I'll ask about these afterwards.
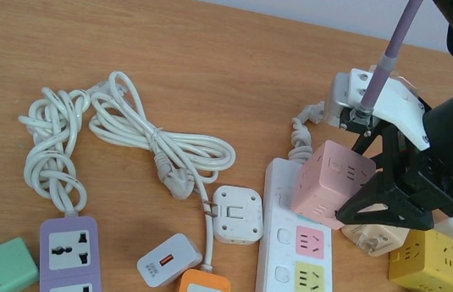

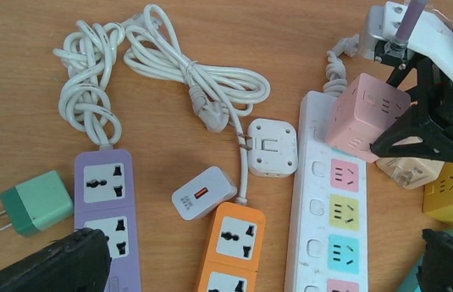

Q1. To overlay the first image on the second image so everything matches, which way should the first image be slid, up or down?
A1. Up

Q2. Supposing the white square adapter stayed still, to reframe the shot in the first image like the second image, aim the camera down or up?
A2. Down

